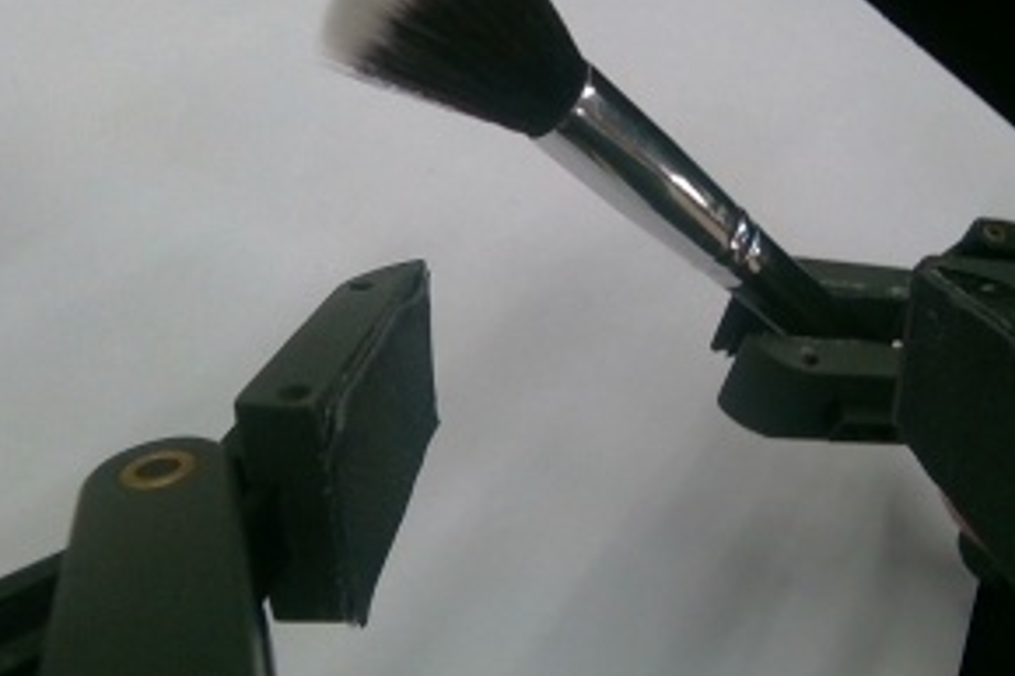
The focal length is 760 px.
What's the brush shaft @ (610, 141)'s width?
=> 0.012 m
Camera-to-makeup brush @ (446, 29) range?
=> 0.095 m
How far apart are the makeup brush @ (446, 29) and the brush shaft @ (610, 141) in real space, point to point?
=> 0.028 m
